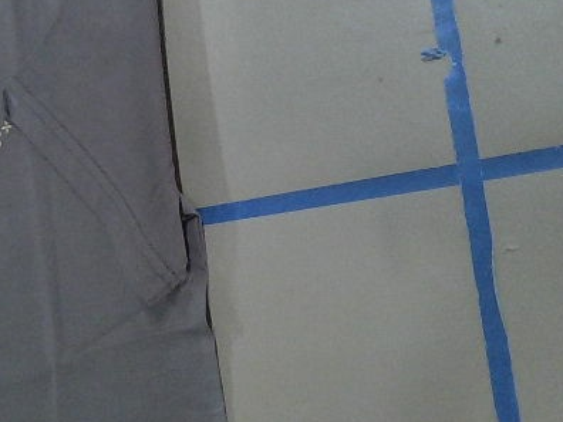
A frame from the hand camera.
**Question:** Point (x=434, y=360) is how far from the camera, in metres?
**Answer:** Close to 0.315 metres.

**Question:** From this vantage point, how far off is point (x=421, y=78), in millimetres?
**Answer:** About 321 millimetres from the camera.

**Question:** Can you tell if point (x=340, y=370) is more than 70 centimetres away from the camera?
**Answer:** no

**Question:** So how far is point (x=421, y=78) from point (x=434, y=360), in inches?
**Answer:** I get 5.2 inches.

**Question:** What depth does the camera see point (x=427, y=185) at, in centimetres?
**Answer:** Point (x=427, y=185) sits about 31.9 centimetres away.

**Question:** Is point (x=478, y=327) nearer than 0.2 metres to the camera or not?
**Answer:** no

